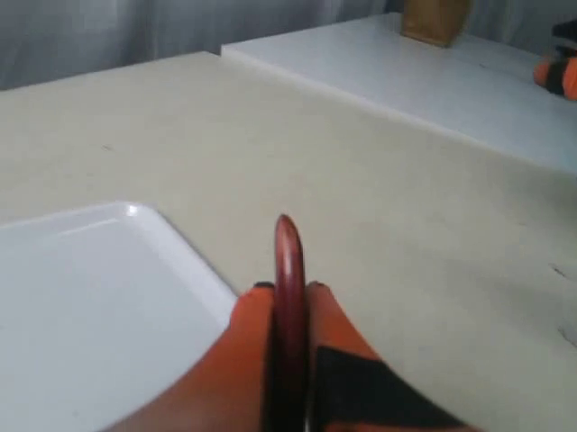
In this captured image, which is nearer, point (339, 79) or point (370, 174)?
point (370, 174)

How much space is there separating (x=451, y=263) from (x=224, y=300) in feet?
0.735

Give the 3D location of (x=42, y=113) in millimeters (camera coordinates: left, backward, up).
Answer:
(275, -505, 93)

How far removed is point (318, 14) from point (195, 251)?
47.69 inches

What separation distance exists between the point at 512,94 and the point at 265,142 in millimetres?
728

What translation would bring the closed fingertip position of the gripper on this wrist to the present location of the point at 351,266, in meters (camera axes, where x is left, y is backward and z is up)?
(-0.053, -0.262, -0.029)

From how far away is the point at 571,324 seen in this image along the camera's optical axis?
0.376 meters

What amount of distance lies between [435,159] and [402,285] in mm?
306

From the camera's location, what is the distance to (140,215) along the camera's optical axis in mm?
370

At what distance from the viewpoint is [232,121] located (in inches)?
23.46

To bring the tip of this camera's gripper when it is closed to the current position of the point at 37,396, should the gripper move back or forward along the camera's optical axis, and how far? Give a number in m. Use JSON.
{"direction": "forward", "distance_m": 0.113}

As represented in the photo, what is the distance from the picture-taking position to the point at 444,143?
0.697m

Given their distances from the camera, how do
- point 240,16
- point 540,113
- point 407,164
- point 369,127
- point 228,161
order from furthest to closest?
point 240,16 → point 540,113 → point 369,127 → point 407,164 → point 228,161

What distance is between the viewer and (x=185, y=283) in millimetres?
324

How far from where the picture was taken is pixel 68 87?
58.1 cm

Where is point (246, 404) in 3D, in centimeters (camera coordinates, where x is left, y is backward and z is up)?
(0.6, -6.5, -3.0)

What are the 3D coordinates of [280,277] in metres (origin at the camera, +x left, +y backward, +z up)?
(0.001, -0.101, -0.019)

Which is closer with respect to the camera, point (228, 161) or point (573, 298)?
point (573, 298)

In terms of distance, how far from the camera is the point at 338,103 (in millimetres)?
761

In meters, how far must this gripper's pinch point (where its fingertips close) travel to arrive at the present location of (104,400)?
0.174

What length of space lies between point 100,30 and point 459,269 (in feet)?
2.135

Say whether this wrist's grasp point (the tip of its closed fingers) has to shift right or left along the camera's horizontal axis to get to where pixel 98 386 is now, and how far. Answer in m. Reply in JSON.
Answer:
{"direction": "left", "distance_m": 0.105}

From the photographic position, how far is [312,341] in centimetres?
8.7

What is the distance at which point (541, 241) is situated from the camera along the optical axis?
486 millimetres

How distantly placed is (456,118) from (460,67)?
0.458m

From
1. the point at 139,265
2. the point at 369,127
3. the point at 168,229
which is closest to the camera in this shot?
the point at 139,265

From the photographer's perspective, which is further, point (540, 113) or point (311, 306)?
point (540, 113)
